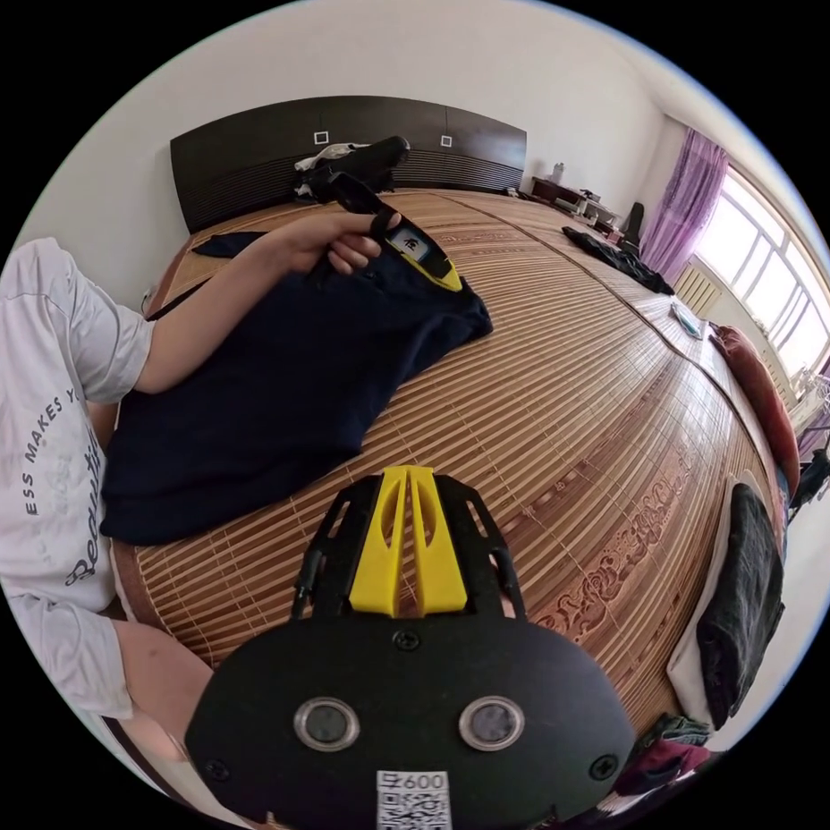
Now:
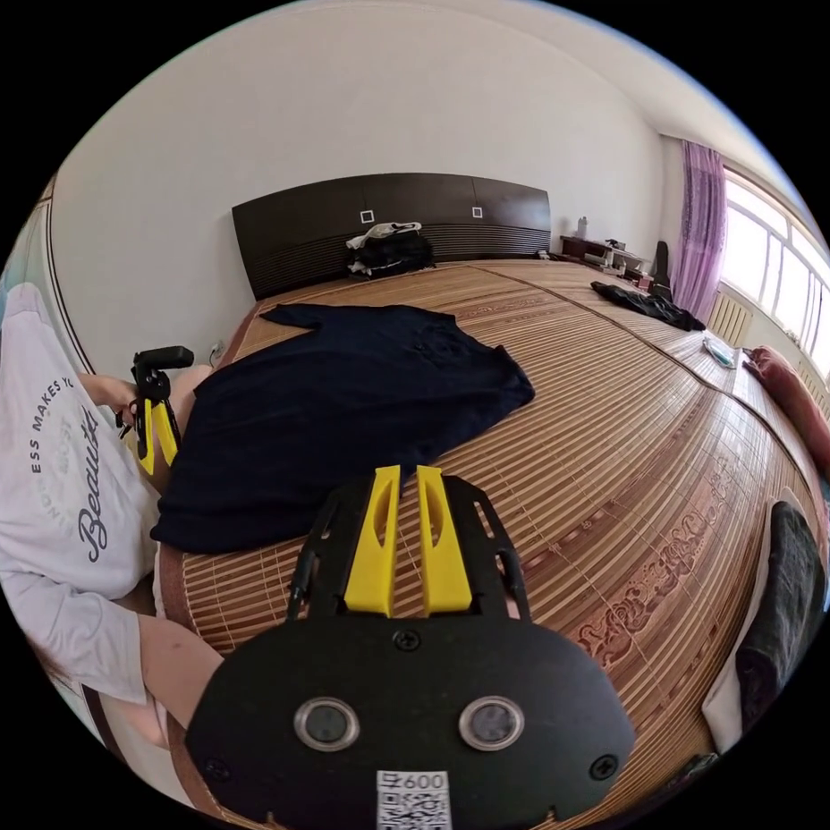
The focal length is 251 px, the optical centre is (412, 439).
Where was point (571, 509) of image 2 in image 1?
[544, 468]
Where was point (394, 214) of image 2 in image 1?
[353, 135]
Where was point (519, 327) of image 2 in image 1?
[485, 262]
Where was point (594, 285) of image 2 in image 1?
[565, 230]
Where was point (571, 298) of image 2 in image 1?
[541, 238]
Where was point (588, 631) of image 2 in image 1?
[565, 601]
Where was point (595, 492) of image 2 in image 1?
[567, 450]
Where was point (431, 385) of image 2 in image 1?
[388, 322]
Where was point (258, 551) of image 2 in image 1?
[207, 535]
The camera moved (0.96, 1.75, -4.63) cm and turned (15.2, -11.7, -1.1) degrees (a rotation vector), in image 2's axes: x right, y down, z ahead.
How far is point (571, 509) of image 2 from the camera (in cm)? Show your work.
Match in image 1: (544, 468)
Lens distortion: too large to triangulate
Depth by eye: about 25.6 cm
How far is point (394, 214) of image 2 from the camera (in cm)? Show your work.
Match in image 1: (353, 135)
Lens distortion: too large to triangulate
Depth by eye: about 128.4 cm
